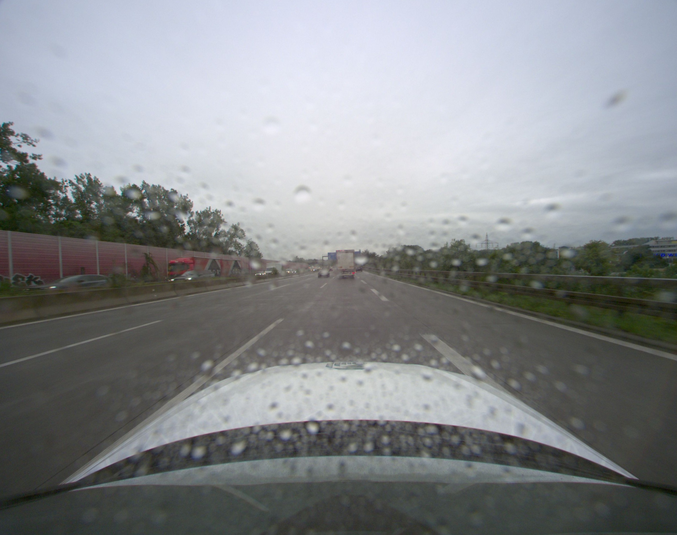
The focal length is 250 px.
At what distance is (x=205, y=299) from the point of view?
1378 cm

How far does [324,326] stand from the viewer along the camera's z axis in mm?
6652

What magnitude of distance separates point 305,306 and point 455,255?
19.5 meters

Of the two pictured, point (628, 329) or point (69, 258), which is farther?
point (69, 258)

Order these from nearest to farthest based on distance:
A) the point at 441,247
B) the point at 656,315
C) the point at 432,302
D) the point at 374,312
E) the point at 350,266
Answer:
the point at 656,315 → the point at 374,312 → the point at 432,302 → the point at 441,247 → the point at 350,266

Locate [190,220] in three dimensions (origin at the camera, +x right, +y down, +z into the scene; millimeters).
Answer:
(-46197, -13586, 76475)

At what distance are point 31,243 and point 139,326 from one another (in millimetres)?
31054

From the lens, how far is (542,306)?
7611mm

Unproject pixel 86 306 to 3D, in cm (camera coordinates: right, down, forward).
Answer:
(-1051, 163, 1039)

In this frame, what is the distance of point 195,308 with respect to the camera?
10.3 meters

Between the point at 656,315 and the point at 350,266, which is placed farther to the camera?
the point at 350,266

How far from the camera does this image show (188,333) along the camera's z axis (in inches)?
242

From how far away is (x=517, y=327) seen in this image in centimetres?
605

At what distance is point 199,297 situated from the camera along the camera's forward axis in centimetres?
1461

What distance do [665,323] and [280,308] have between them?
10.0 m

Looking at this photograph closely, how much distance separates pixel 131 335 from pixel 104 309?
7.00 metres

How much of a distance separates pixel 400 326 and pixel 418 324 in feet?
1.87

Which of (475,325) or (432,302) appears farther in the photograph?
(432,302)

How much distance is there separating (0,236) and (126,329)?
30.3 metres

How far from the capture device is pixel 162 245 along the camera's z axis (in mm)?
47670

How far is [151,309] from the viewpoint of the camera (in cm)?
1020

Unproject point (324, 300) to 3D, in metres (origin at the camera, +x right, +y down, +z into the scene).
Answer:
(-0.90, 1.59, 11.87)

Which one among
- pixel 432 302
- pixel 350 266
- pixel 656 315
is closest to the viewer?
pixel 656 315
